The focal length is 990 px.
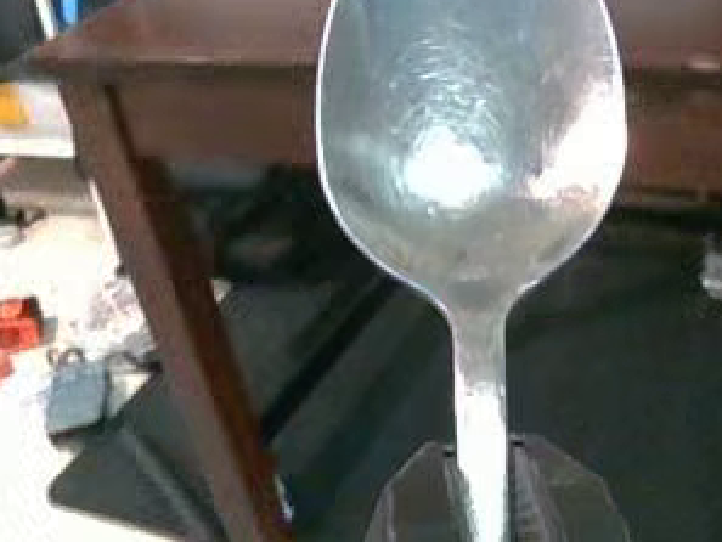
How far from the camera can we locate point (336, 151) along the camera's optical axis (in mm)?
128

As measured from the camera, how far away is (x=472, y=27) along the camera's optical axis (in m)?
0.13

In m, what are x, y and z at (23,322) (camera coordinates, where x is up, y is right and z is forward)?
(-0.076, -0.498, 1.458)

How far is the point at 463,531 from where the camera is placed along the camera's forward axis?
0.09 m

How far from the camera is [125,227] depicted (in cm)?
66.1

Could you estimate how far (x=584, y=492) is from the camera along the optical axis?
0.09m

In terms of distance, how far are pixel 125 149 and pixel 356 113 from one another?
51.6cm

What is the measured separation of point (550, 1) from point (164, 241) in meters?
0.56

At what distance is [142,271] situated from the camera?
0.69 meters

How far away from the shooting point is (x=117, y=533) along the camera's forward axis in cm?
113.5

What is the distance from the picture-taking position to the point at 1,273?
5.504ft

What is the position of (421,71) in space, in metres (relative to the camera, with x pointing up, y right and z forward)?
(0.026, 0.008, 0.130)

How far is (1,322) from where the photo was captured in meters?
1.46

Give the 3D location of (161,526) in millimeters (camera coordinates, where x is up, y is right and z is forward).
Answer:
(-296, -231, 1128)
